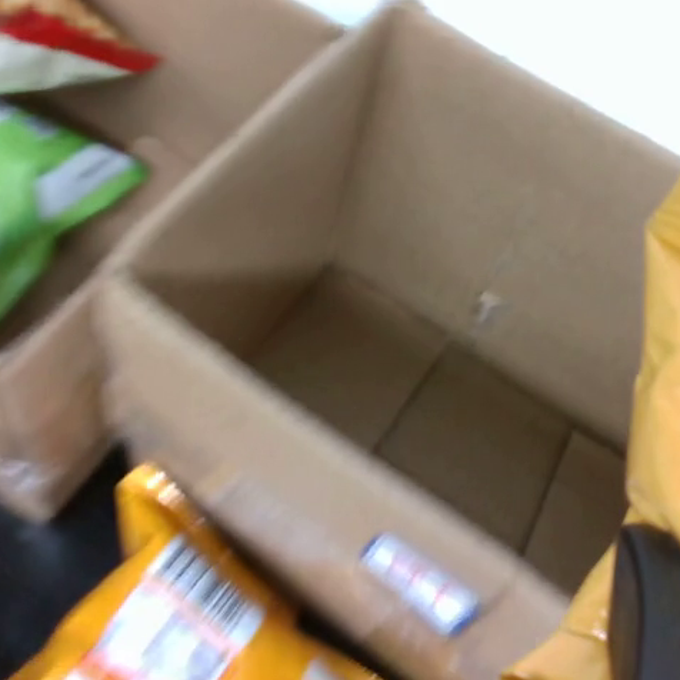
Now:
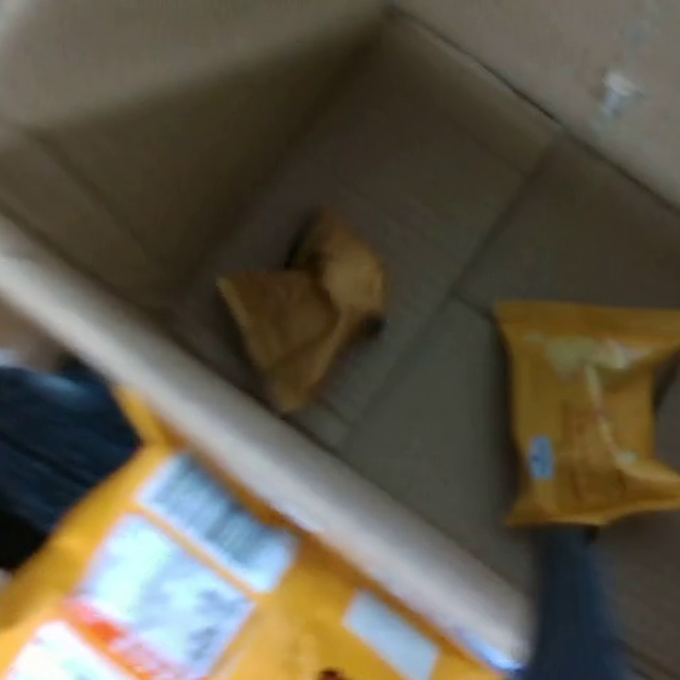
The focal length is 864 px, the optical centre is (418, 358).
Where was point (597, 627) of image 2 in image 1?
on the gripper
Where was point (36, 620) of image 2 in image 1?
out of view
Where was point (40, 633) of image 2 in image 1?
out of view
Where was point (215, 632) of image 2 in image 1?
out of view
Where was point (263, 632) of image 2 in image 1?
out of view
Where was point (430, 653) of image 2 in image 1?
out of view
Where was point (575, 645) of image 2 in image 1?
on the gripper
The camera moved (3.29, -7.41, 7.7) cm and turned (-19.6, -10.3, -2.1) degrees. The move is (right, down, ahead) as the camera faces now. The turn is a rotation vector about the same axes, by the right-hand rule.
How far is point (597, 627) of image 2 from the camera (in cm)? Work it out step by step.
Match in image 1: it moves with the camera, so can't triangulate
Depth ≈ 9.0 cm
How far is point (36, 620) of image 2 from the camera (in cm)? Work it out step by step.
Match in image 1: out of view, so can't triangulate
Depth ≈ 27.4 cm
